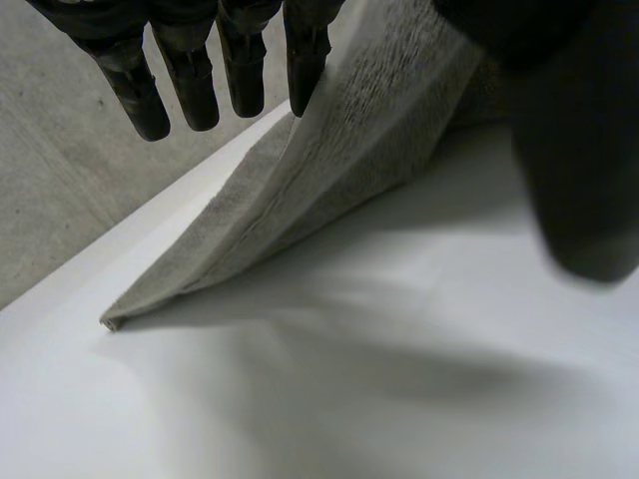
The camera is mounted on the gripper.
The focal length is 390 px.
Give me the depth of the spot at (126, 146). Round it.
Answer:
Roughly 59 cm.
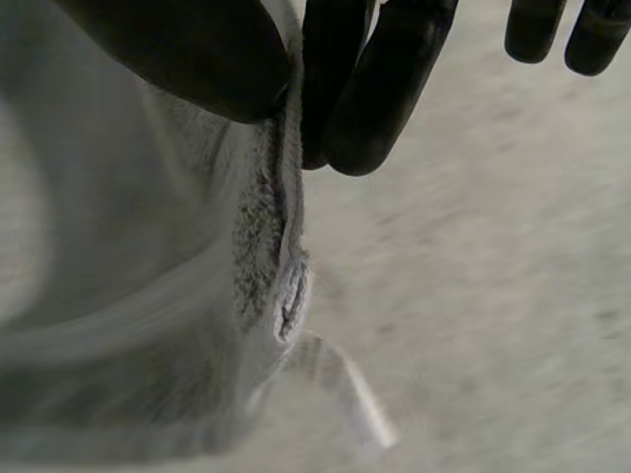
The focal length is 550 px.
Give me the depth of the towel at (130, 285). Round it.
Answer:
Roughly 57 cm.
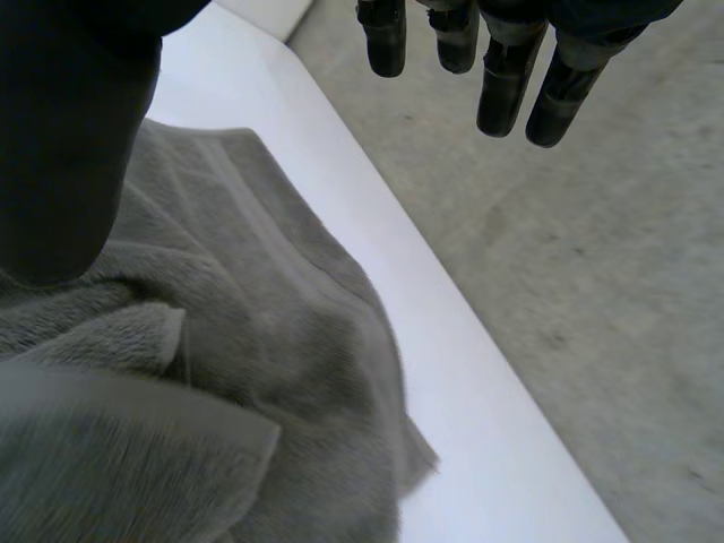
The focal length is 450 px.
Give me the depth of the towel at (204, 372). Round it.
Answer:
Roughly 24 cm.
